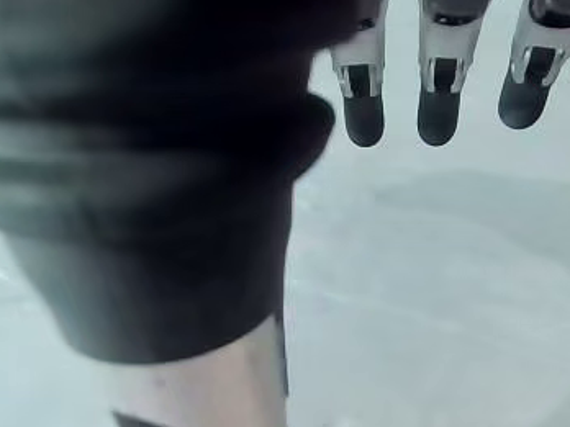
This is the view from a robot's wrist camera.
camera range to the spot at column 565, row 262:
218 mm.
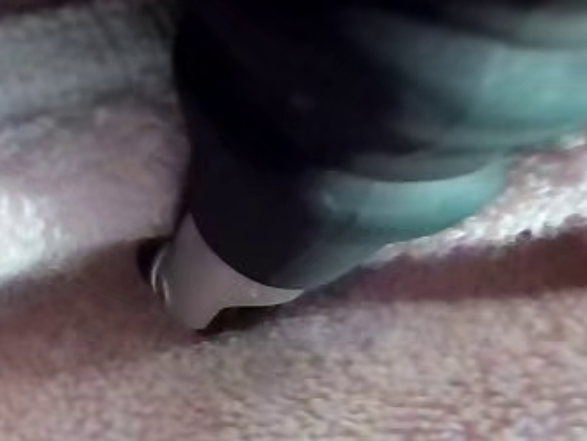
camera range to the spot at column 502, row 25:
63 mm.
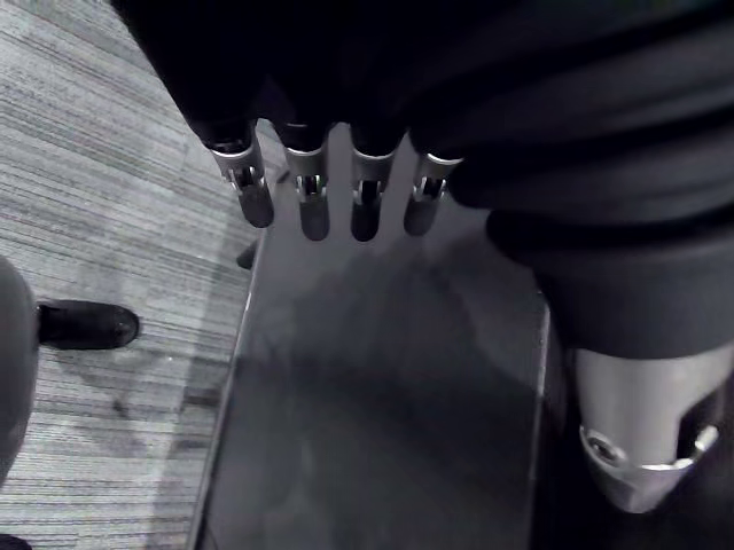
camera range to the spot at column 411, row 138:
72 mm.
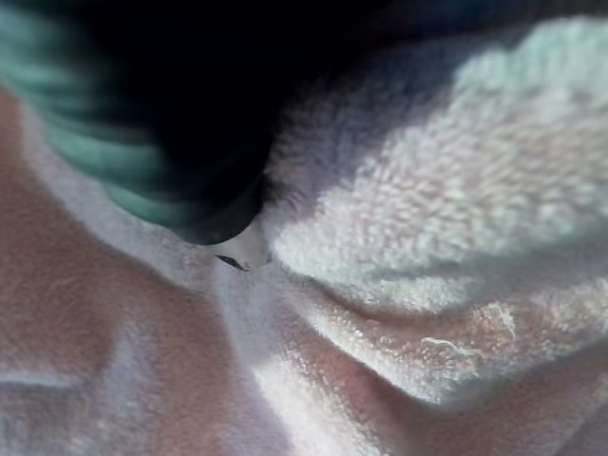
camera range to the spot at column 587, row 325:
77 mm.
